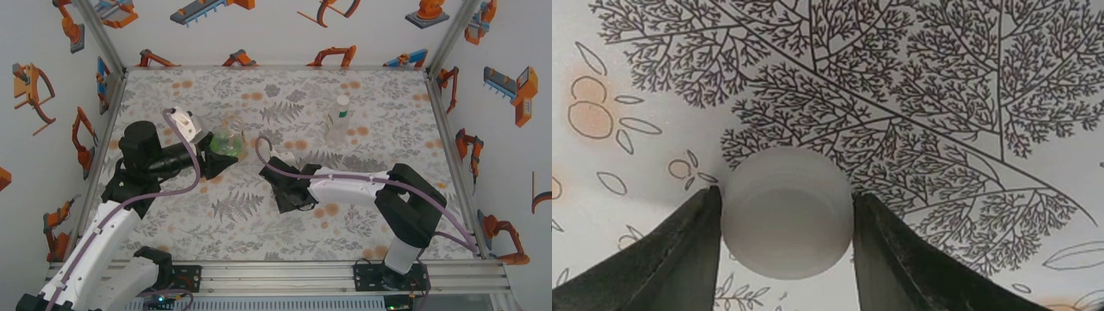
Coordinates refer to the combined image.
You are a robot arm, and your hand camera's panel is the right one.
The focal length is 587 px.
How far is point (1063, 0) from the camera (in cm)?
12.6
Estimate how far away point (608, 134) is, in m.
0.14
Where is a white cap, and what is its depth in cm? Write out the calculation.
Position in the image: (786, 212)
Edges: (787, 147), (787, 279)
Size in the image = 279 - 147 = 132 px
True size ≈ 3.2 cm
Depth = focal length · true size / size in the image = 587 · 3.2 / 132 = 14.2 cm
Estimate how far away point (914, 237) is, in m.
0.11
